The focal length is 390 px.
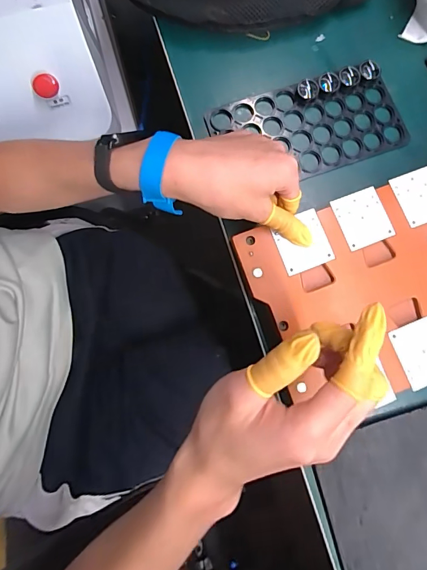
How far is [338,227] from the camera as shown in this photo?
341 millimetres

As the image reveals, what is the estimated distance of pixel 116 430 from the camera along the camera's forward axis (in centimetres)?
48.8

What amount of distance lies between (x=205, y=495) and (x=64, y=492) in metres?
0.29

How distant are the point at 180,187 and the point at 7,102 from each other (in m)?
0.33

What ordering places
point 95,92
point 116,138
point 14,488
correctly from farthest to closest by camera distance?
point 14,488, point 95,92, point 116,138

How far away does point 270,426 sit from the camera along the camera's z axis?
24.9cm

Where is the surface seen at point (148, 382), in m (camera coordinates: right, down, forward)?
(-0.071, 0.095, 0.490)

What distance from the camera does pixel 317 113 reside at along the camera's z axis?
14.43 inches

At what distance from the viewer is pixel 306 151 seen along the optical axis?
36.9 cm

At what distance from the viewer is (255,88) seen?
0.38 m

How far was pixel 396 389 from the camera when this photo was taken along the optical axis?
343 millimetres

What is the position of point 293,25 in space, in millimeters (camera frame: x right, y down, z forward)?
(88, -282, 355)

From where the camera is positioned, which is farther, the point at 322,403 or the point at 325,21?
the point at 325,21

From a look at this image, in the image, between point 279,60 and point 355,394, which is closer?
point 355,394

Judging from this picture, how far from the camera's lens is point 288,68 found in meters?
0.38

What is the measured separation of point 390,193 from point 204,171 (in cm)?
17.8

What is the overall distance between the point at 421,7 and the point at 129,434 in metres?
0.57

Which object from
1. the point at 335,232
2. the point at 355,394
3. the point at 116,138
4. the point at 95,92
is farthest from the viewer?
the point at 95,92

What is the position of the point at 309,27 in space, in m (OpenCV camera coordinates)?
(0.106, -0.281, 0.358)

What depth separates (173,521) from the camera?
30.5cm

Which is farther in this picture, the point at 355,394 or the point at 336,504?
the point at 336,504

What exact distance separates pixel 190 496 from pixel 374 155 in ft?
1.07

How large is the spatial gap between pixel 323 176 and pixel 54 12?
36.3 centimetres
